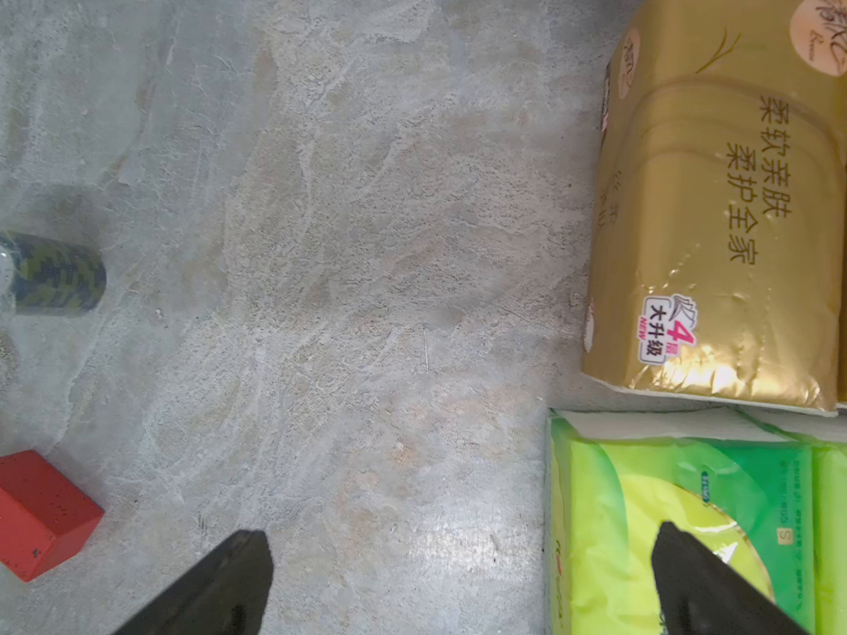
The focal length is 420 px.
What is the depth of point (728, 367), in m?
0.159
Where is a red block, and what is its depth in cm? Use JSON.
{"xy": [31, 517], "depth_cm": 21.1}
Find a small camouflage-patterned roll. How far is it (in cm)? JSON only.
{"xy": [14, 271], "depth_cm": 19.8}
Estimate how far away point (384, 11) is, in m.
0.238
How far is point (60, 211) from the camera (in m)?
0.243
